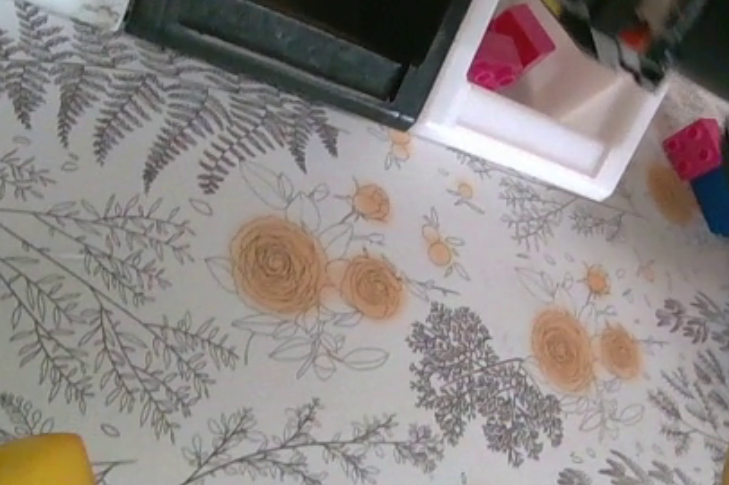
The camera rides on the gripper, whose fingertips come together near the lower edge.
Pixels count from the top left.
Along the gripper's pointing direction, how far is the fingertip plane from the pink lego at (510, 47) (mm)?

287 millimetres

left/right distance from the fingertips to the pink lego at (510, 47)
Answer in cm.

5.7 centimetres right

